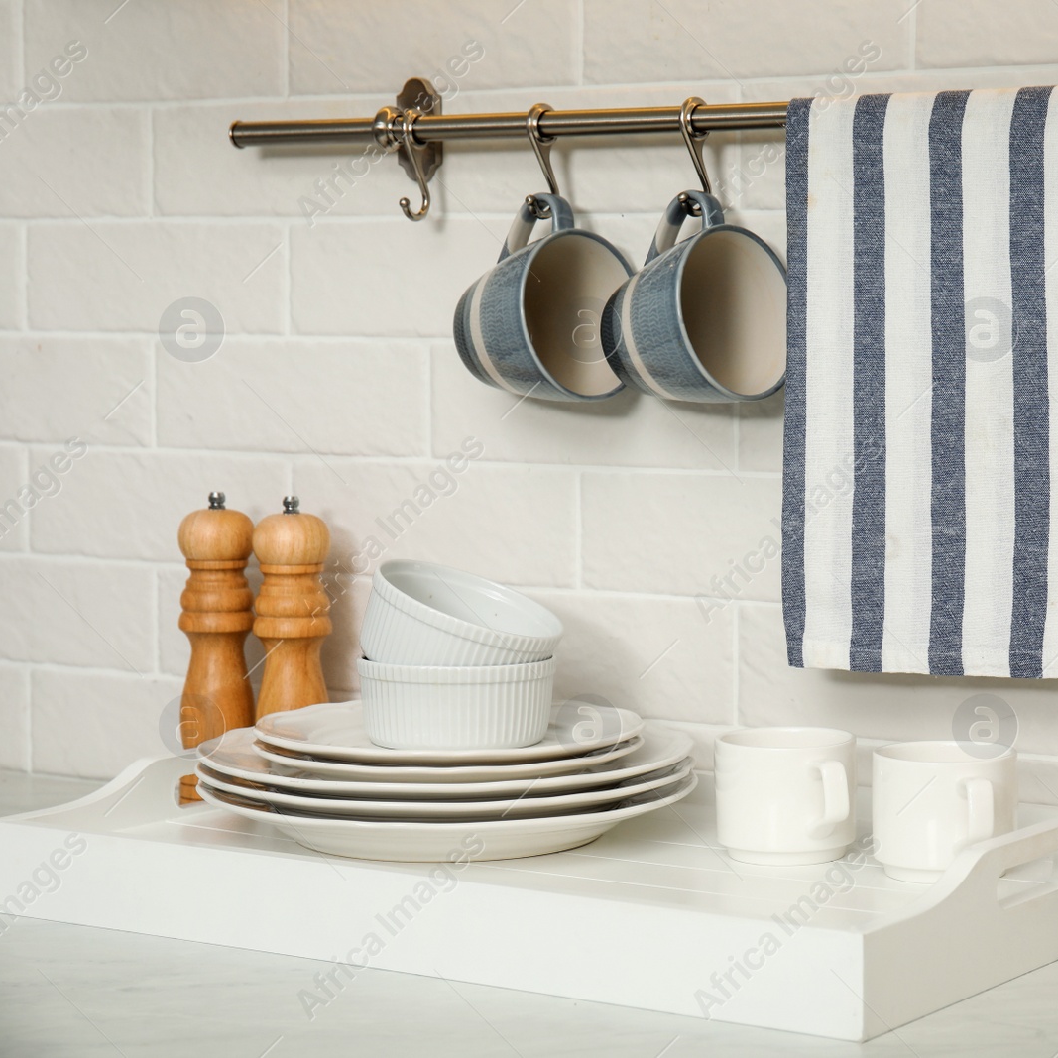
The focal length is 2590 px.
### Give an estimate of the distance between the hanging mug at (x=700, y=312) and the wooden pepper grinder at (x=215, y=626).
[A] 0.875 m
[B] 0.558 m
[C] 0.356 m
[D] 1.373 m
C

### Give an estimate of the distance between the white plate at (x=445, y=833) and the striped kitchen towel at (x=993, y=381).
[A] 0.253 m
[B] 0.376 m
B

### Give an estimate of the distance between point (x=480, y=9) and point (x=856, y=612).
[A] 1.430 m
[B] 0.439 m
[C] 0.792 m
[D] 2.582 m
B

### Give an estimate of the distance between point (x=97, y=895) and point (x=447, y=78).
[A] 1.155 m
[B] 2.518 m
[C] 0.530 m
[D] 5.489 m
C

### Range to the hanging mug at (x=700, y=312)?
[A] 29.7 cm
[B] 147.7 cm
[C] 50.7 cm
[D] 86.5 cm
B

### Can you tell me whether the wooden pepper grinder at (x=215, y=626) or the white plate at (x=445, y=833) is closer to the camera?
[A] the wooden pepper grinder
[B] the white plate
B

